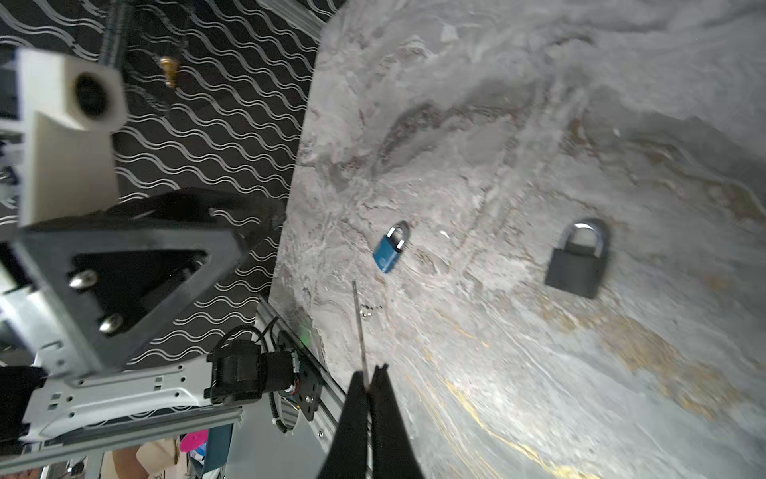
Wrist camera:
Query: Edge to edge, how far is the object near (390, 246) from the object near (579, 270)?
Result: 166 millimeters.
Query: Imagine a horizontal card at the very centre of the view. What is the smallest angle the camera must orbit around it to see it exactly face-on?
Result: 50°.
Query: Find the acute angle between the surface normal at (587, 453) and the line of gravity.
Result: 0°.
